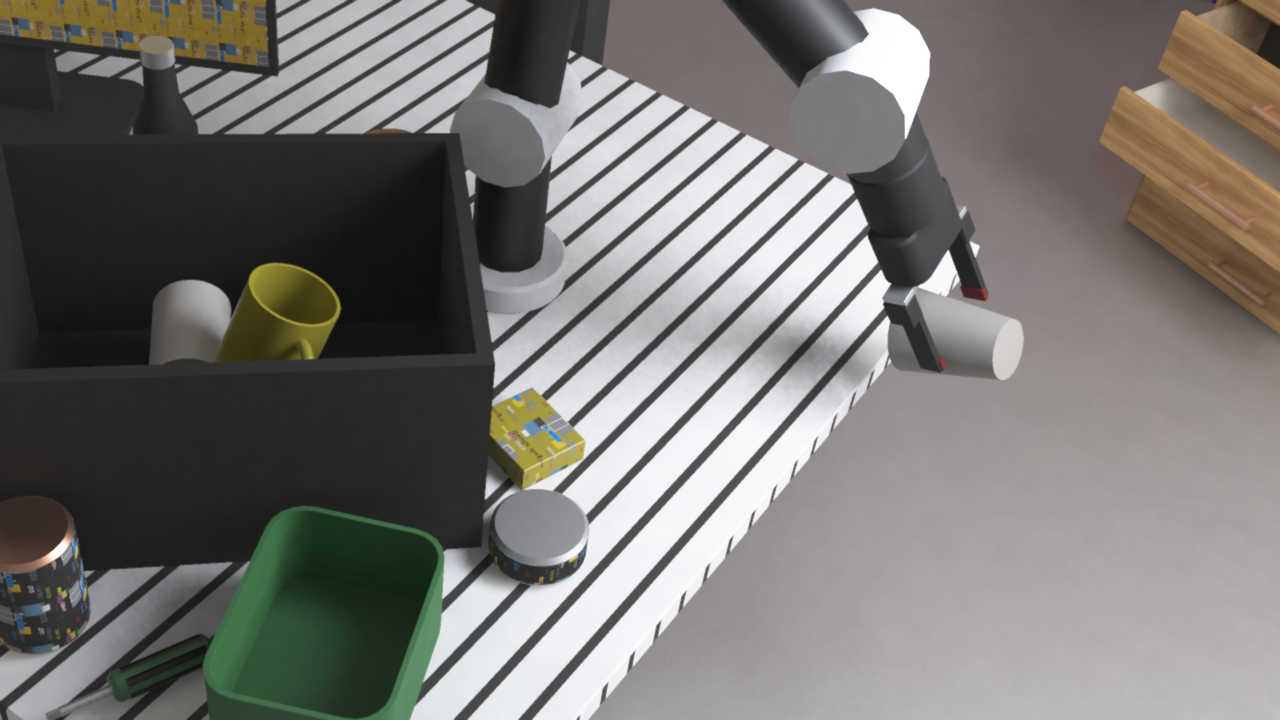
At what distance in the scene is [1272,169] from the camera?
258.1cm

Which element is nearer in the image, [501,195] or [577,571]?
[577,571]

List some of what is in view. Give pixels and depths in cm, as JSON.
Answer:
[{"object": "box", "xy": [532, 439], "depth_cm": 140.5}, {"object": "cup", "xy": [961, 339], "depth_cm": 143.3}]

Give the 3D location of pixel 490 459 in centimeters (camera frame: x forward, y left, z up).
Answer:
(141.7, 13.6, -9.1)

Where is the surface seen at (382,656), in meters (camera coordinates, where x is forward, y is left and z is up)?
(1.246, 0.206, -0.238)

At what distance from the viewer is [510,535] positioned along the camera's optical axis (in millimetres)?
1310

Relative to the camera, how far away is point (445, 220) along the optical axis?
4.670 ft

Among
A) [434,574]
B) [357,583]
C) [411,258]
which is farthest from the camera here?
[411,258]

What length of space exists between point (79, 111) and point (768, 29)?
33.60 inches

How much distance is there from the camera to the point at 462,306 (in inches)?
50.97

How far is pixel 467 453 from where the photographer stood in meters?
1.256

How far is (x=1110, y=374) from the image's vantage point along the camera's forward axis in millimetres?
2537

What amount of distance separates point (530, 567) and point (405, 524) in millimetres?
111

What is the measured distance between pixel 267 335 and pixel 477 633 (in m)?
0.297

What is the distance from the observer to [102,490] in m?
1.213

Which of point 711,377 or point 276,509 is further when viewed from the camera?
point 711,377

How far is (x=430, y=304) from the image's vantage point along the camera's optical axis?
152.1 centimetres

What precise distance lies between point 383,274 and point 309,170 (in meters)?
0.141
